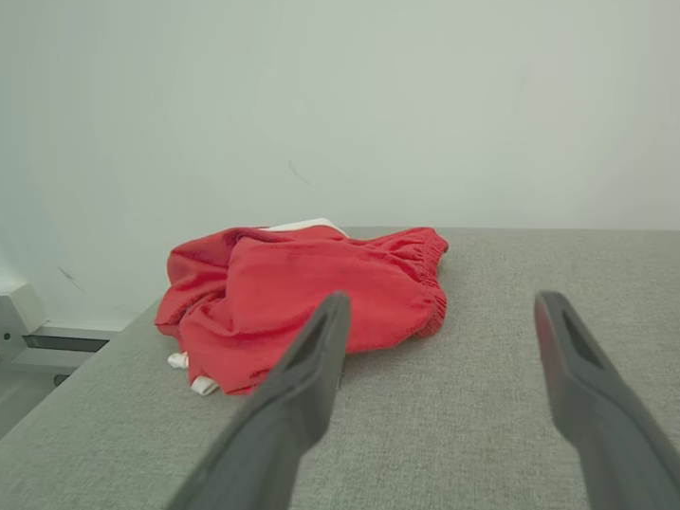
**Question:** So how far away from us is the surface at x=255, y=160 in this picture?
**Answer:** ~71.0cm

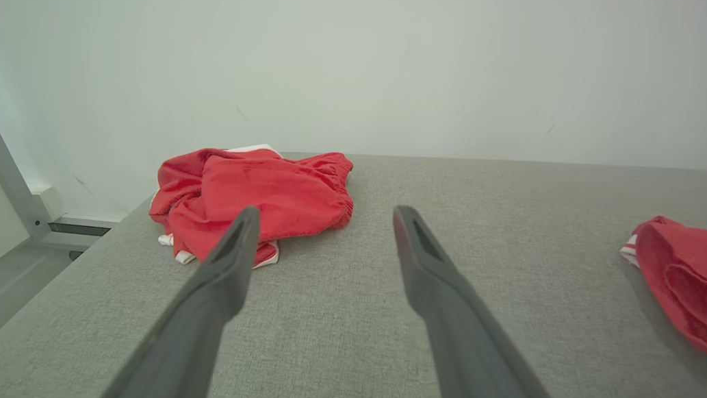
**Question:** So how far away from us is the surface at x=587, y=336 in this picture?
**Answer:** ~22.8cm

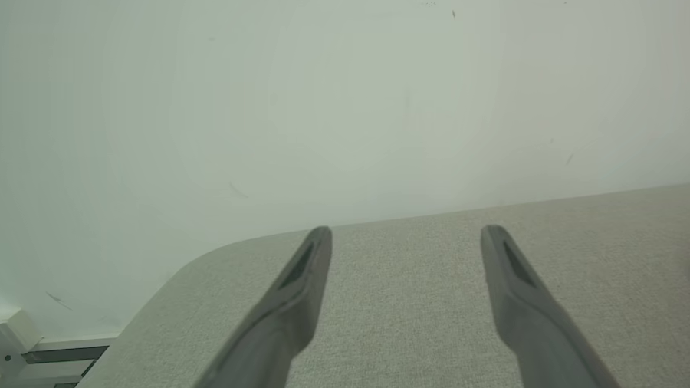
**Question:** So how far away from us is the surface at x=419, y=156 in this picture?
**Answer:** ~63.1cm

